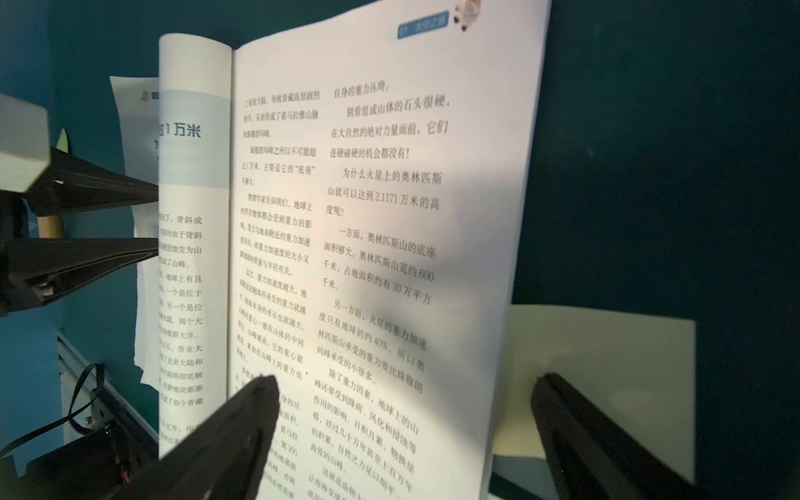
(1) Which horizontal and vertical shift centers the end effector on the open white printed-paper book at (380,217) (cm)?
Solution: 0.9 centimetres to the left and 4.1 centimetres up
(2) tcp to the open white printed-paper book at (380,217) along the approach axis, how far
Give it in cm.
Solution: ~5.2 centimetres
